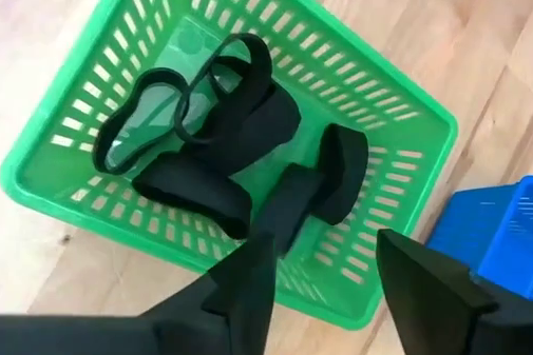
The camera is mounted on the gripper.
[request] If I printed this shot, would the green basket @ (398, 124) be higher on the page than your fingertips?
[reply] yes
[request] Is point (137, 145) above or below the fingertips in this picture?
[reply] above
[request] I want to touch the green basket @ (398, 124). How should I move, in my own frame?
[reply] 44 millimetres right, then 26 millimetres up, then 86 millimetres forward
